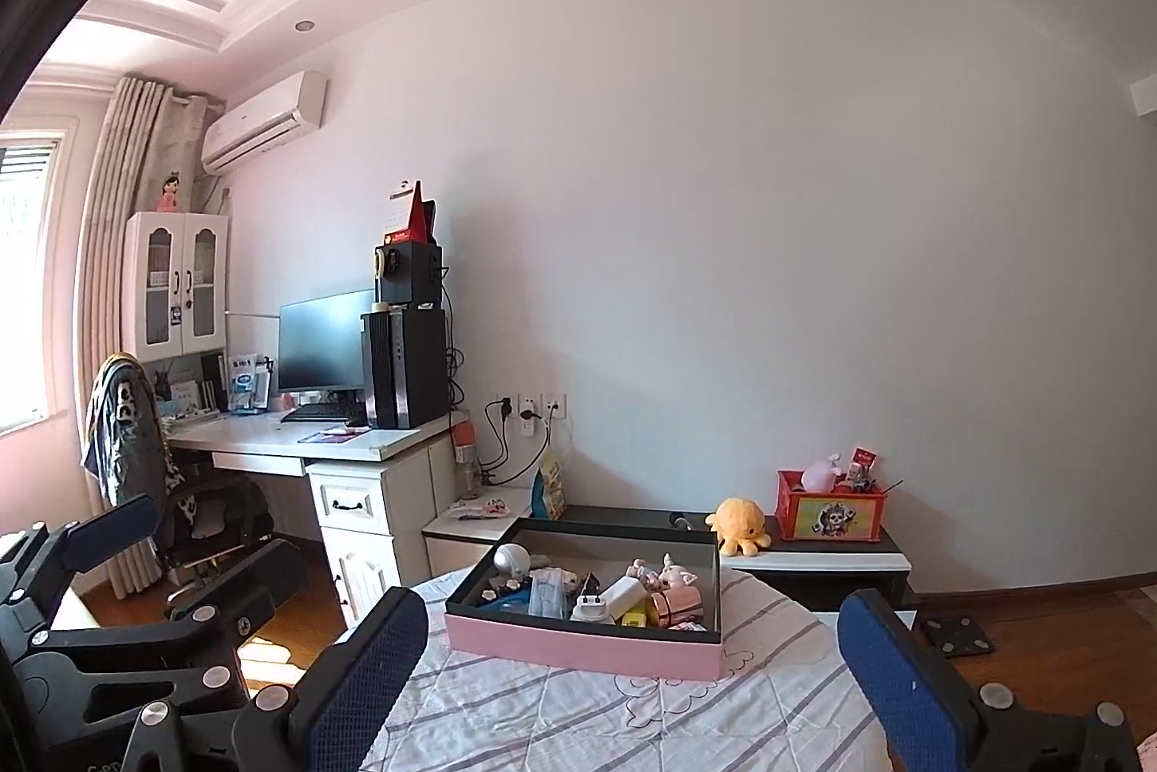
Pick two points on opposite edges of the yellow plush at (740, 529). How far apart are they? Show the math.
Actual size ≈ 18.2 cm
Edge pixels: (726, 500), (753, 556)
Size in pixels = √((753 − 726)² + (556 − 500)²) = 62 px
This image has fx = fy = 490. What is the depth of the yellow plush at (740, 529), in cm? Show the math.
Distance from the camera = focal length × actual size / size in pixels = 490 × 18.2 / 62 = 143.8 cm
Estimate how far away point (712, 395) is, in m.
1.59
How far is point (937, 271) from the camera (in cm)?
138.1
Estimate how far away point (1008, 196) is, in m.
1.25
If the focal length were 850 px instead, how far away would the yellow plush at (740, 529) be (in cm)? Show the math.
Distance from the camera = focal length × actual size / size in pixels = 850 × 18.2 / 62 = 249.5 cm
